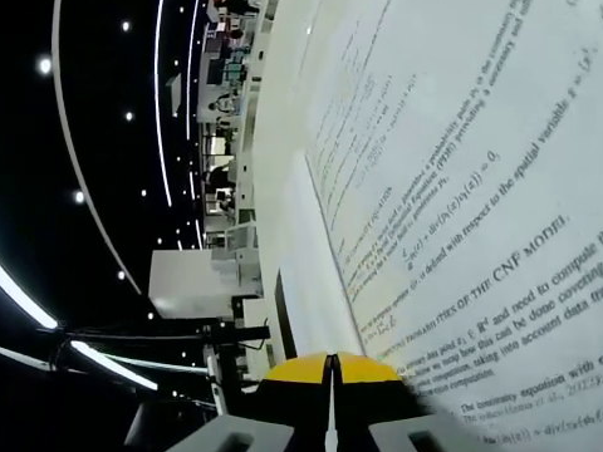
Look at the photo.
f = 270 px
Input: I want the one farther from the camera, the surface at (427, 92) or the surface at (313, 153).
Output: The surface at (313, 153).
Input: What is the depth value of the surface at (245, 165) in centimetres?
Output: 257.6 cm.
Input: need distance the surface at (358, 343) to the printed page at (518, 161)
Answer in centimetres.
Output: 10.3 cm.
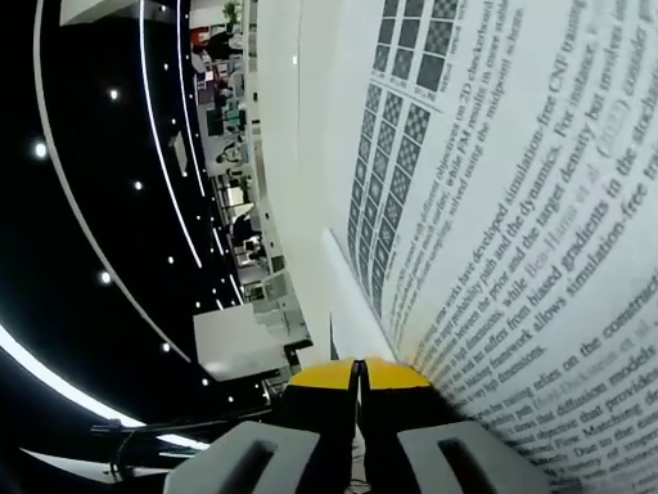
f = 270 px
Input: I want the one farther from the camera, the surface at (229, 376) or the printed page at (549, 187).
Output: The surface at (229, 376).
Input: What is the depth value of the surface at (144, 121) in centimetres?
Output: 360.0 cm.
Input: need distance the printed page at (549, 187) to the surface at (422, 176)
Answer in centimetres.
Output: 3.5 cm.
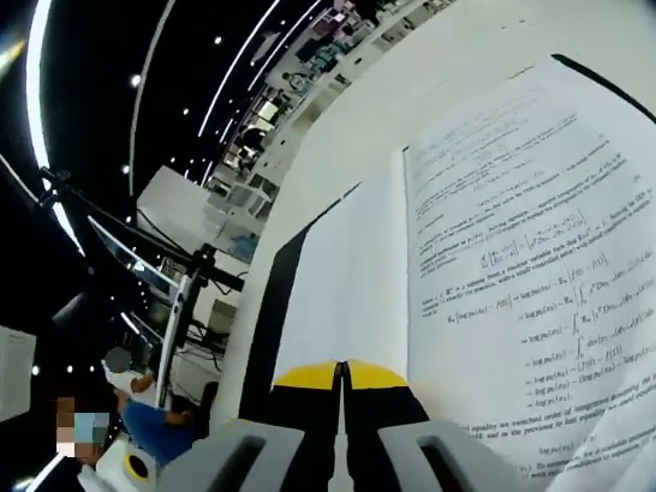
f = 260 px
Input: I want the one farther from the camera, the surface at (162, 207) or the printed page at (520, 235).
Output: The surface at (162, 207).
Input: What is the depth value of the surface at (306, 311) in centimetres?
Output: 24.8 cm.
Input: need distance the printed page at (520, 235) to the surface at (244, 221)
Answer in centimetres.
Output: 350.3 cm.
